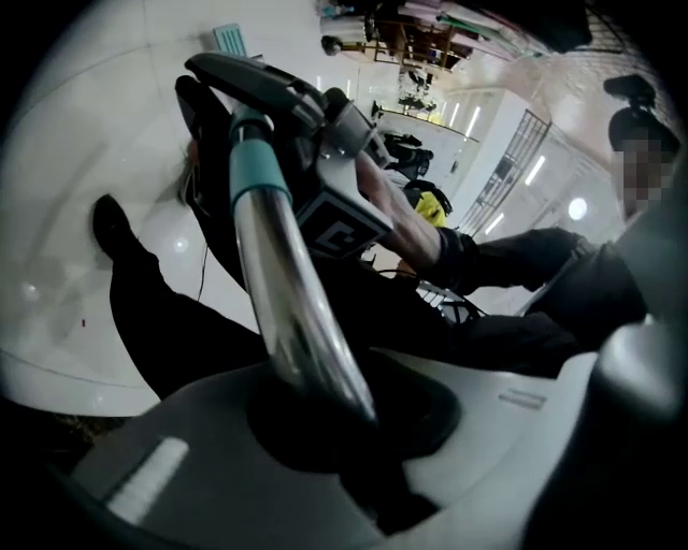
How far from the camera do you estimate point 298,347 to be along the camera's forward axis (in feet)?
0.204

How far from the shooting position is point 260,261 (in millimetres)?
70

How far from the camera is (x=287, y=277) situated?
0.226 feet

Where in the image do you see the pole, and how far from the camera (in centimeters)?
[290,310], 6.5 centimeters

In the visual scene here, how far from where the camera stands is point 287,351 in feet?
0.205

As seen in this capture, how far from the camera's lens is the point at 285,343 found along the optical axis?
6.3cm

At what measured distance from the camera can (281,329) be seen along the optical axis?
0.064 meters

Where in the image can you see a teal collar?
(257,177)
